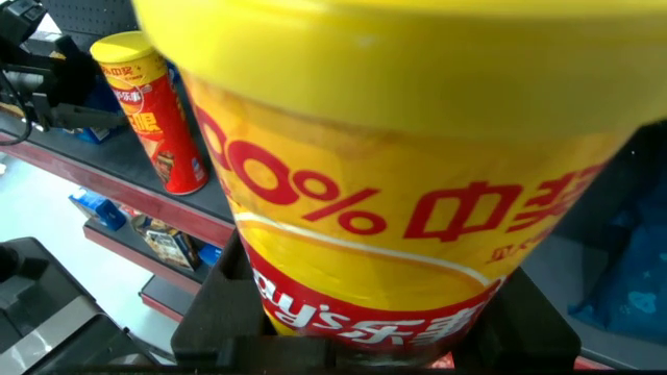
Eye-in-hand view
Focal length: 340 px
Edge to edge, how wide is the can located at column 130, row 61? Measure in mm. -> approximately 62 mm
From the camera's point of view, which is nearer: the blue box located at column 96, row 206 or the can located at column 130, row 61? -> the can
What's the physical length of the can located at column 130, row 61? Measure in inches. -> approximately 8.5 in
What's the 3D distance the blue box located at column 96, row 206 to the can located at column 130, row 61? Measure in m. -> approximately 0.791 m
